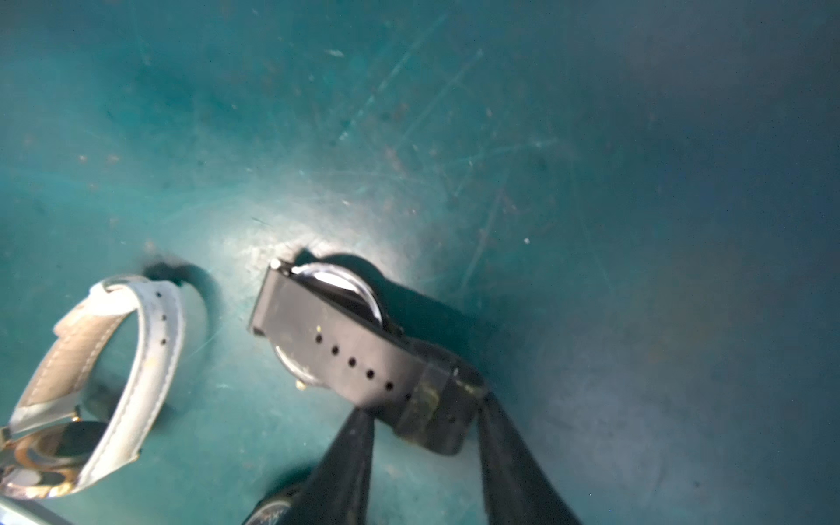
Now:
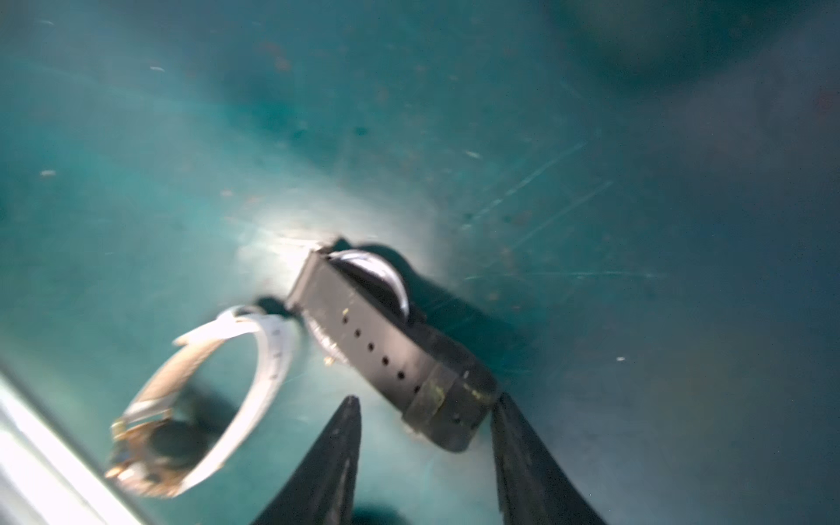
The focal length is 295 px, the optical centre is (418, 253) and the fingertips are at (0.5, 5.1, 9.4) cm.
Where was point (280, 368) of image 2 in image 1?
[172, 333]
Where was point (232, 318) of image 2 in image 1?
[102, 288]
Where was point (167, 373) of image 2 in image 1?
[54, 369]
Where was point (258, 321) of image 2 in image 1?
[134, 286]
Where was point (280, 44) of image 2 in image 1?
out of view
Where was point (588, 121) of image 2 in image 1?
out of view
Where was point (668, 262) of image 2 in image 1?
[554, 124]
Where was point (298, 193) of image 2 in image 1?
[161, 139]
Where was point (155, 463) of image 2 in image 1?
[56, 465]
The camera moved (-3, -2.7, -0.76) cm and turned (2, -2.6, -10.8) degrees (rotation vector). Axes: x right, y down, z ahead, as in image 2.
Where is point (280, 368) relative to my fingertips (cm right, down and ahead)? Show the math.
Same point in image 1: (172, 333)
Lens distortion: small
Corrected for the turn = (172, 333) rotated by (-2, 2.6, 10.8) degrees = (181, 296)
Parallax in x = 181 − 280 = -99 px
Pixels from centre = 181 − 418 = -237 px
Depth = (focal length × move right − pixels from centre × move ahead) / parallax = (295 × (-3) − (-237) × (-0.76)) / (-99) = (-885 − 180.12) / (-99) = -1065.12 / (-99) = 10.8 cm
Right of the camera ≈ -5.0 cm
Down from the camera ≈ 3.9 cm
From the fingertips = (right, down, depth) − fingertips = (-5.0, 3.9, 10.8) − (0.5, 5.1, 9.4) = (-5.5, -1.2, 1.4) cm
Between the fingers? no
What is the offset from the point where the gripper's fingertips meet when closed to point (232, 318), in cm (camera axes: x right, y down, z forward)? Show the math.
Same point in image 1: (102, 288)
Lens distortion: small
Corrected for the turn = (102, 288) rotated by (-2, 2.6, 10.8) degrees = (127, 240)
Parallax in x = 127 − 232 = -105 px
Pixels from centre = 127 − 418 = -291 px
Depth = (focal length × move right − pixels from centre × move ahead) / parallax = (295 × (-3) − (-291) × (-0.76)) / (-105) = (-885 − 221.16) / (-105) = -1106.16 / (-105) = 10.5 cm
Right of the camera = (x − centre x) × depth / focal length = (232 − 418) × 10.5 / 295 = -6.6 cm
Down from the camera = (y − centre y) × depth / focal length = (318 − 253) × 10.5 / 295 = 2.3 cm
From the fingertips = (right, down, depth) − fingertips = (-6.6, 2.3, 10.5) − (0.5, 5.1, 9.4) = (-7.1, -2.8, 1.1) cm
Between the fingers? no
